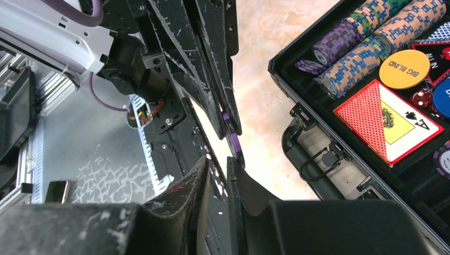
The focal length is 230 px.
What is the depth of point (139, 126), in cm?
49.7
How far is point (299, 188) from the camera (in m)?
0.313
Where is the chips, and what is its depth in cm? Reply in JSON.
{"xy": [375, 49], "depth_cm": 28.1}
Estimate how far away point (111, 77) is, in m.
0.389
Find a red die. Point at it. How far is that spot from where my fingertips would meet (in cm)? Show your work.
Where the fingertips would meet: pixel (219, 160), depth ≈ 14.9 cm
Red die: pixel (423, 96), depth ≈ 25.6 cm
Forward = object depth - fingertip depth = 25.6 - 14.9 = 10.7 cm
Right of the fingertips ≈ 22.7 cm
Down from the fingertips ≈ -5.7 cm
Straight-line distance = sqrt(forward^2 + right^2 + down^2) = sqrt(10.7^2 + 22.7^2 + (-5.7)^2) = 25.7 cm
